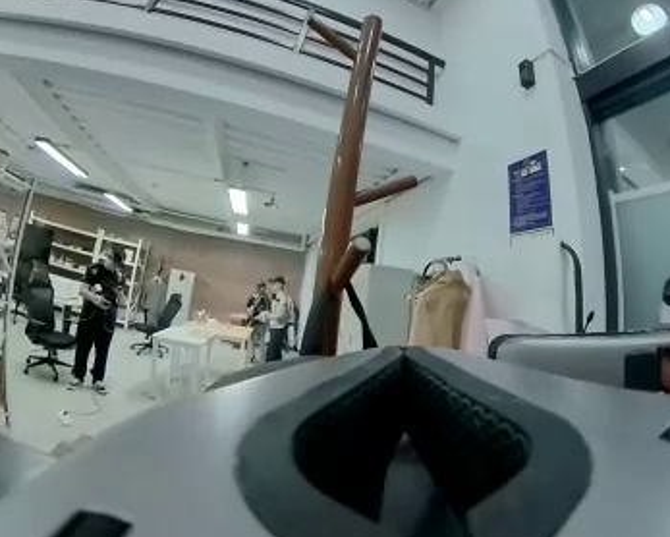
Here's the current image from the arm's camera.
Please give distance of point (x=282, y=232) from the coat rack located at (x=344, y=178).
6.38 m
Please give distance of point (x=257, y=55) from point (x=240, y=248).
5.19 m
Please give distance of point (x=628, y=22) from point (x=429, y=93).
1.81 m
Please give distance of point (x=381, y=103) from point (x=331, y=109).
0.38 m
Tell me how far into the scene the coat rack located at (x=344, y=178) sits, measured from the camera.
0.33 m
is point (x=429, y=93) further away than 4 m from cam
nope
